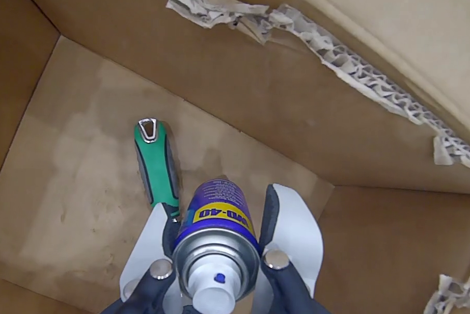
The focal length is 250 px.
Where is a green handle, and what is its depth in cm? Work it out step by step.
Position in the image: (154, 156)
Edges: (140, 172), (174, 165)
Span in the image = √((174 − 140)² + (172 − 165)²) = 35 px
Actual span ≈ 2.9 cm
Depth = focal length × actual span / span in the image = 250 × 2.9 / 35 = 20.7 cm
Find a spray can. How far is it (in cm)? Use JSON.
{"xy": [216, 251], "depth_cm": 9.0}
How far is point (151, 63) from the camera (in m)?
0.180
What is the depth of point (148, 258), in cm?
9.6
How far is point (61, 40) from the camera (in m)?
0.208
